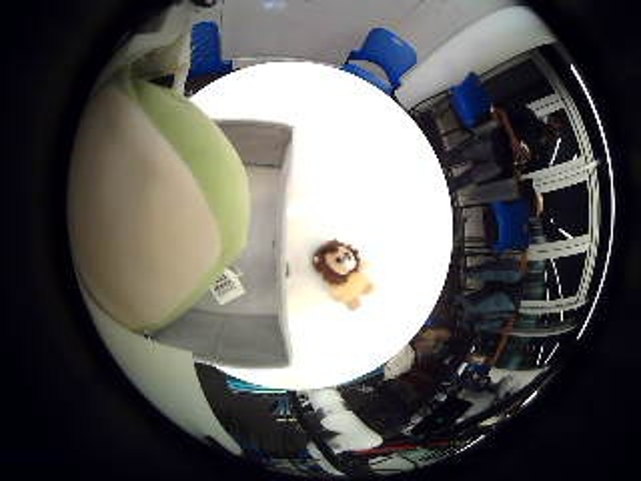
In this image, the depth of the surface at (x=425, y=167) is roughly 53.7 cm.
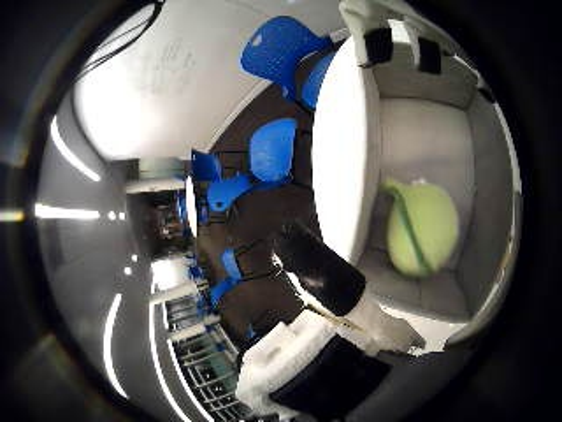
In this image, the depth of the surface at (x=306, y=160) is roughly 132.9 cm.
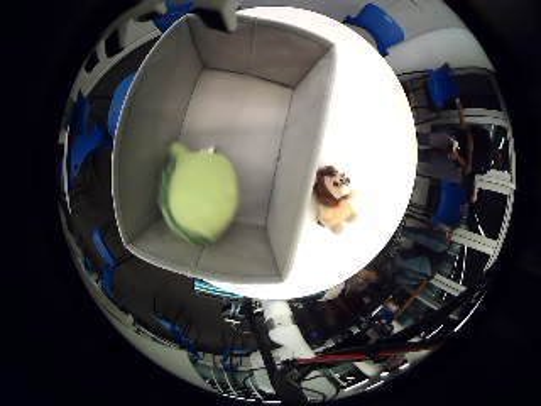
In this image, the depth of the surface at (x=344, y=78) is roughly 29.9 cm.
